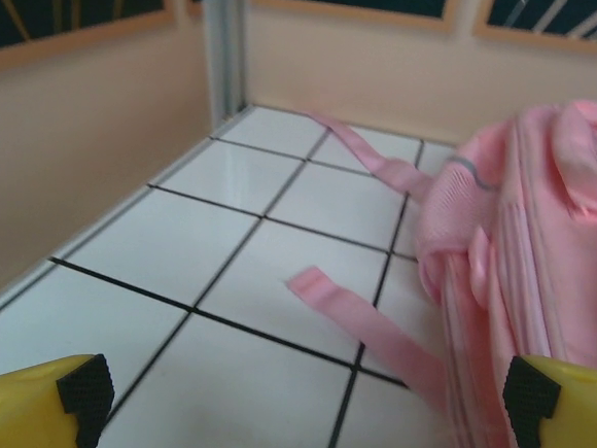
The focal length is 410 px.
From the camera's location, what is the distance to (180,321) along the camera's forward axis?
23.8 cm

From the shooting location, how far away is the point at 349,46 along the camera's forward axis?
45.5 cm

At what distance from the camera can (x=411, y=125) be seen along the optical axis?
1.547ft

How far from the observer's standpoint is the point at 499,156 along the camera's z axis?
26.9cm

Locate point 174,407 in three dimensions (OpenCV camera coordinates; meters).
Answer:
(-0.060, 0.089, 0.195)

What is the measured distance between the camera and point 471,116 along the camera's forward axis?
0.445m

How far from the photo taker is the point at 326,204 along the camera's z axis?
341mm

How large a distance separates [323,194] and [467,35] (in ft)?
0.754

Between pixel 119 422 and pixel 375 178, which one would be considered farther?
pixel 375 178

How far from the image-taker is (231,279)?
0.872 ft

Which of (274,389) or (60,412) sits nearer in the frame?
(60,412)

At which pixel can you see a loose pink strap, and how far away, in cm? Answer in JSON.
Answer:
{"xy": [360, 323], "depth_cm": 24.0}

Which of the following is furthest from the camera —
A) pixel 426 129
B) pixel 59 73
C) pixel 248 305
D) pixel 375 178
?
pixel 426 129

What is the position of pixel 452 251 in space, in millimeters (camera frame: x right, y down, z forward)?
(84, 15, 221)

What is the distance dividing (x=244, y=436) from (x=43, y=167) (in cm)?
24.3

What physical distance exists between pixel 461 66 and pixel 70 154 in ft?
1.255

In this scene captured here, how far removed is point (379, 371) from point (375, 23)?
1.209 feet

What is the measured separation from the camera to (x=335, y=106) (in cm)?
49.5

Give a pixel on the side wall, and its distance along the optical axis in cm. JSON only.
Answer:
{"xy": [77, 183], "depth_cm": 32.9}

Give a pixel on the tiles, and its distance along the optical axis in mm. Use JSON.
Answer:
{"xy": [180, 246], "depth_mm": 291}
